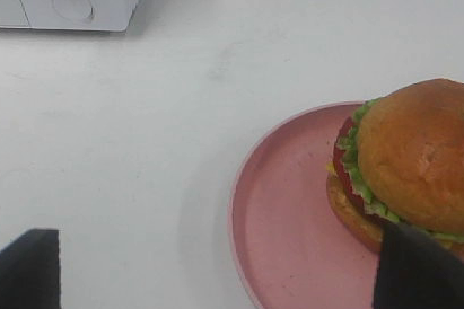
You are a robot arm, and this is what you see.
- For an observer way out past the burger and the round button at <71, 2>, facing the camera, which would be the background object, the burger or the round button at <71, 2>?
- The burger.
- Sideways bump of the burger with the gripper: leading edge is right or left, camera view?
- Right.
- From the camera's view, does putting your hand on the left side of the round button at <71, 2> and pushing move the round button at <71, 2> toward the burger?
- Yes.
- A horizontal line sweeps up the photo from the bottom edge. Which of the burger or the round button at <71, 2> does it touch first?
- The burger.
